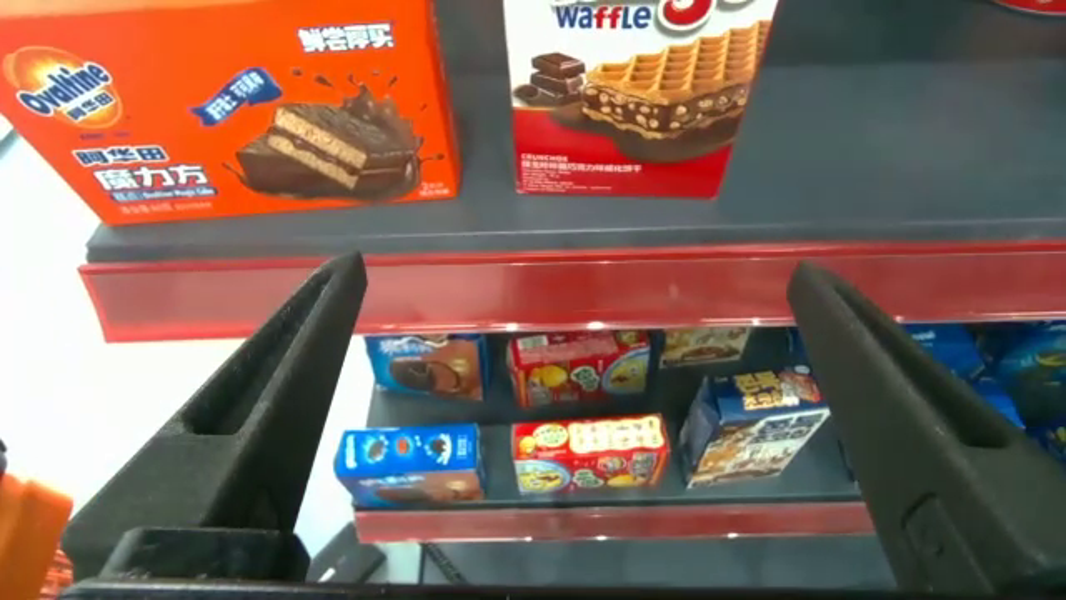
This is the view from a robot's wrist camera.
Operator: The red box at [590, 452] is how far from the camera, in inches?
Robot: About 20.1 in from the camera.
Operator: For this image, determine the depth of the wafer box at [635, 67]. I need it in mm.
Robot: The wafer box at [635, 67] sits about 207 mm away.
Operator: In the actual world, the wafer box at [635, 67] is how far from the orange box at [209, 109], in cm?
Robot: That's roughly 16.6 cm.
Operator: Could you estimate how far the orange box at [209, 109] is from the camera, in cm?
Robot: About 21.2 cm from the camera.
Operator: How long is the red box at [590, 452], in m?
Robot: Around 0.143 m long.
